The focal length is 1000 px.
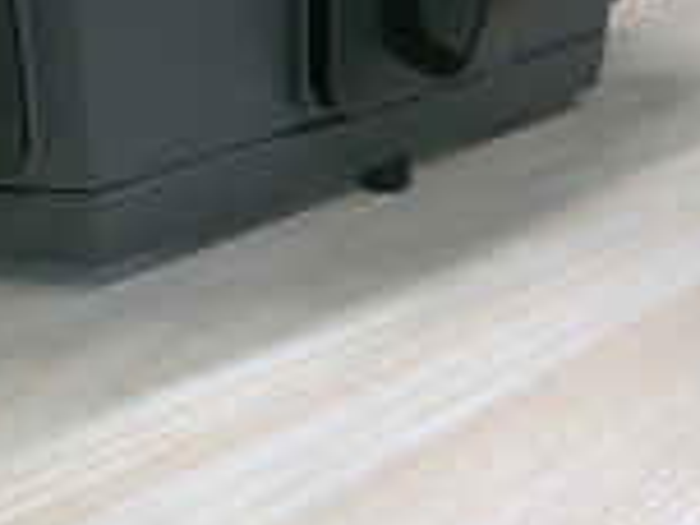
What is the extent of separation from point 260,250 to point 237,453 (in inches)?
2.47

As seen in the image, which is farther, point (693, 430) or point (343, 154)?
point (343, 154)

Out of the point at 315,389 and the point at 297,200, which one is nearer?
the point at 315,389

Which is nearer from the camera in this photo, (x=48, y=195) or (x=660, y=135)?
(x=48, y=195)

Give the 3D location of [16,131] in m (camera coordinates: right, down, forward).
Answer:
(-0.058, -0.023, 0.168)

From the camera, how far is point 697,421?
0.164 metres

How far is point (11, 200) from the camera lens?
18.0 cm

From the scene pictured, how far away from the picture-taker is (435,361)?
0.176 metres

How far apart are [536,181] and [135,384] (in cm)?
11.7

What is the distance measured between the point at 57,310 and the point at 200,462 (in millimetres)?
51

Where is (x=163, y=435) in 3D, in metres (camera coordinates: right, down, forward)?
(-0.029, 0.027, 0.156)

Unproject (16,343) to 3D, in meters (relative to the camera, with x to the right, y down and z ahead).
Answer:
(-0.059, 0.014, 0.176)

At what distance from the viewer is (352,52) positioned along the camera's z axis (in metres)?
0.195

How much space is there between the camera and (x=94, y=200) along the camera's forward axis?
0.584 ft

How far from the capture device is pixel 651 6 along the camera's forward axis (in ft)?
1.270

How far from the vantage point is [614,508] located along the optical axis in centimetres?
14.6

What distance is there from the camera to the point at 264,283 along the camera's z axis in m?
0.197

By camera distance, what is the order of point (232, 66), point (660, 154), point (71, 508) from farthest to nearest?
point (660, 154) > point (232, 66) > point (71, 508)

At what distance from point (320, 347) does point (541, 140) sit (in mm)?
113

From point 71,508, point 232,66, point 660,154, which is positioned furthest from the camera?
point 660,154

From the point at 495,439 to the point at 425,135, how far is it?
101mm

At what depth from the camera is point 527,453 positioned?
0.156 metres

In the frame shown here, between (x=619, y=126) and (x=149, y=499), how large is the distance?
18.1 centimetres
